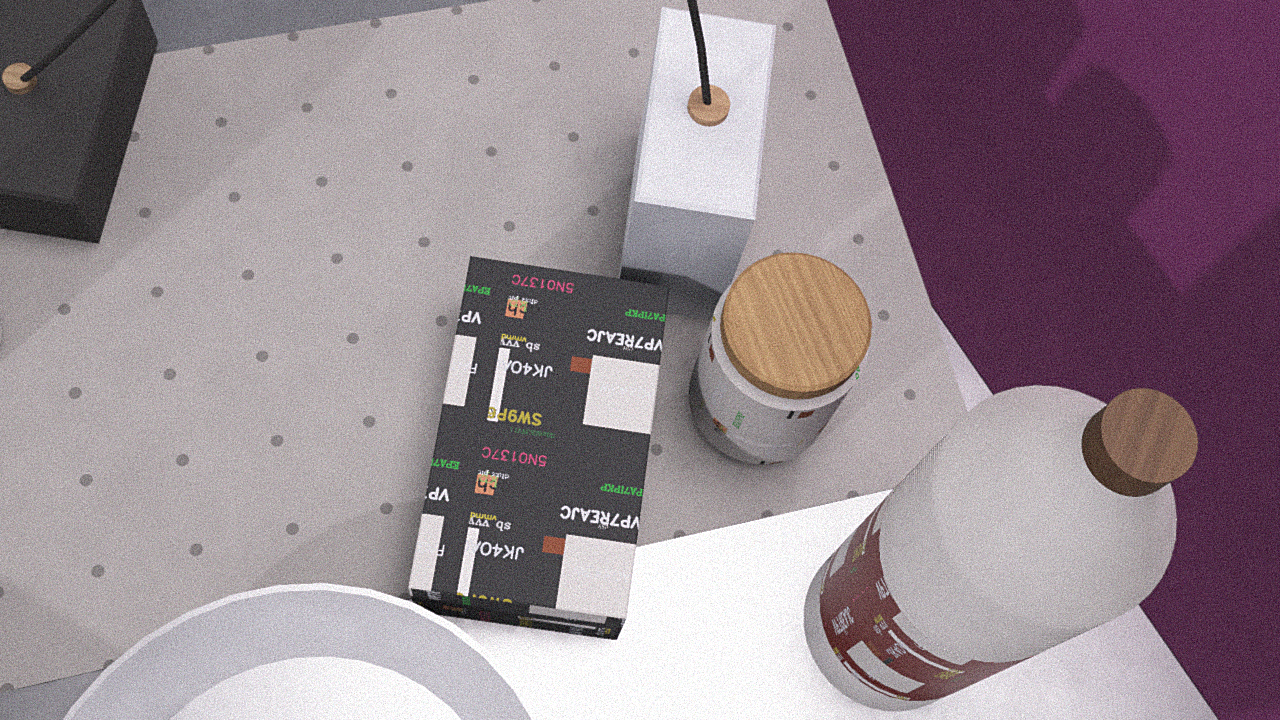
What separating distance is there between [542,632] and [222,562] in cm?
16.0

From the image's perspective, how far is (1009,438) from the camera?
48.3 cm

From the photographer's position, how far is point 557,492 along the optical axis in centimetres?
66.8

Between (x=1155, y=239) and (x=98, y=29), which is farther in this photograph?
(x=1155, y=239)

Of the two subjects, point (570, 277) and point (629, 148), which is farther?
point (629, 148)

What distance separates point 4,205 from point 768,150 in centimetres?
40.5

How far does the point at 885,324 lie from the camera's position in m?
0.779

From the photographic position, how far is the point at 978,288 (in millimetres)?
1133

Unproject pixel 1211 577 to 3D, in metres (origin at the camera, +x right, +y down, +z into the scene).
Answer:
(0.410, 0.156, 1.029)

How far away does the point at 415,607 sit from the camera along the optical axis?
65.9 cm

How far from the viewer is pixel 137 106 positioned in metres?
0.779

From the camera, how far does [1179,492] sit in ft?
3.328

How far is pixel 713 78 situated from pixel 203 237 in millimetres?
287

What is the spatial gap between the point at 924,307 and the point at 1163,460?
1.178 ft

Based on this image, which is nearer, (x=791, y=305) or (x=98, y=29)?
(x=791, y=305)

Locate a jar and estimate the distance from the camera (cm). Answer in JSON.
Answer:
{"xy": [779, 357], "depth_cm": 64.5}

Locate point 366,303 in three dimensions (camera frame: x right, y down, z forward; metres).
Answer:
(-0.144, -0.030, 0.756)

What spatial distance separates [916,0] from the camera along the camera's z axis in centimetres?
102.0
